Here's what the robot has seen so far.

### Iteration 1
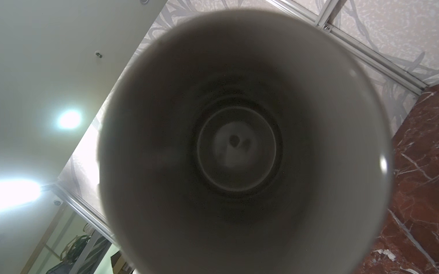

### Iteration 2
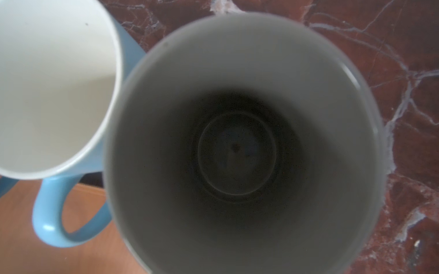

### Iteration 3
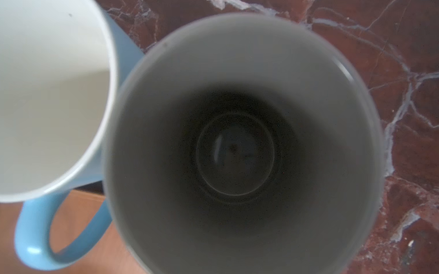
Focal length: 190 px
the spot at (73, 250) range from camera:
0.10 m.
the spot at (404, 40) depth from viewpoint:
0.16 m.
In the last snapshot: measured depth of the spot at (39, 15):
0.09 m.
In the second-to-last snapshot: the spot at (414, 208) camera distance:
0.15 m.
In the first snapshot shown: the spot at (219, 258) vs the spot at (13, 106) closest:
The spot at (219, 258).
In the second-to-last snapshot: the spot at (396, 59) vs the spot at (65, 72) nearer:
The spot at (65, 72).
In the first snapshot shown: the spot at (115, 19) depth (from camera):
1.62 m.
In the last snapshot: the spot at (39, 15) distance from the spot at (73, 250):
0.10 m.
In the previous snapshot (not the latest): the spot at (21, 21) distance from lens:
0.10 m.
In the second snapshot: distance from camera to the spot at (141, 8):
0.21 m.
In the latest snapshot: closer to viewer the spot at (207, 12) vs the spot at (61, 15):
The spot at (61, 15).
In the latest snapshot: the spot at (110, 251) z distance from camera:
0.17 m.
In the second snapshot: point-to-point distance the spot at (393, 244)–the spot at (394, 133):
0.09 m.
